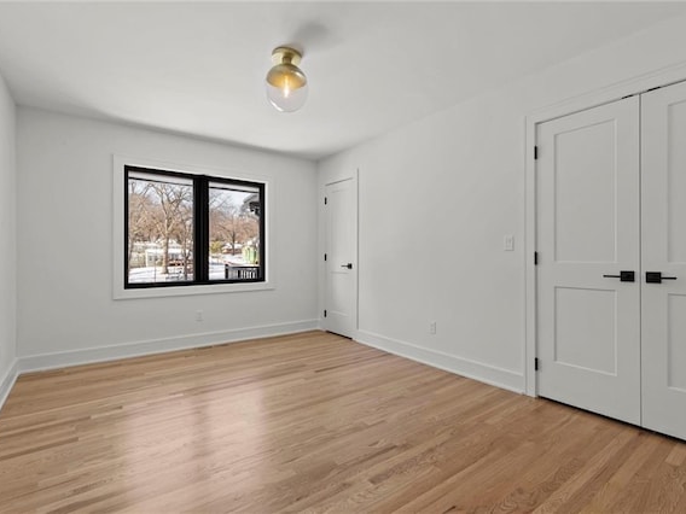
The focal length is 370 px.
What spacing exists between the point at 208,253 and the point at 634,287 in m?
4.23

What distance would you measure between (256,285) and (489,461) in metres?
3.60

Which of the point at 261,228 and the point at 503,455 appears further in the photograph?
the point at 261,228

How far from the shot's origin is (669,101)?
2.27 meters

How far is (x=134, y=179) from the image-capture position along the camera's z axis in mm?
4198

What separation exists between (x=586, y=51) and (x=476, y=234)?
151cm

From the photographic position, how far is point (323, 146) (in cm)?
476

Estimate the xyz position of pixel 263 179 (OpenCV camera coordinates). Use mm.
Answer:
(-1072, -1053, 5008)

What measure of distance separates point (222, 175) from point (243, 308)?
5.66 feet

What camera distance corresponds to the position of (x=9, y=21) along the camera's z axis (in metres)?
2.23

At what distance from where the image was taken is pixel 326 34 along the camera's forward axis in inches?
93.0

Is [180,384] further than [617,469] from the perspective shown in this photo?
Yes

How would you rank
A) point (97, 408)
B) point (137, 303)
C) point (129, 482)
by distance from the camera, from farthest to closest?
point (137, 303)
point (97, 408)
point (129, 482)

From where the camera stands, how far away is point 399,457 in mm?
2027

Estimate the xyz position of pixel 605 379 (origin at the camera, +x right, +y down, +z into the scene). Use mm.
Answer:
(1781, 831, 2540)

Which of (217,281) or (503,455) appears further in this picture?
(217,281)

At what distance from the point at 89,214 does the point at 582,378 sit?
15.3 ft

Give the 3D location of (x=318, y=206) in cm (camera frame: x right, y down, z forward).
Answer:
(-37, -74, 549)

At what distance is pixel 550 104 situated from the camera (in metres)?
2.81

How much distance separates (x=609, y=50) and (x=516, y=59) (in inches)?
22.3

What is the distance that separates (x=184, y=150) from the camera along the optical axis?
173 inches

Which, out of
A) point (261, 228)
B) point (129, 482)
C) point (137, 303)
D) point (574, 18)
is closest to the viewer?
point (129, 482)

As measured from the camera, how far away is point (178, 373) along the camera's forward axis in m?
3.46
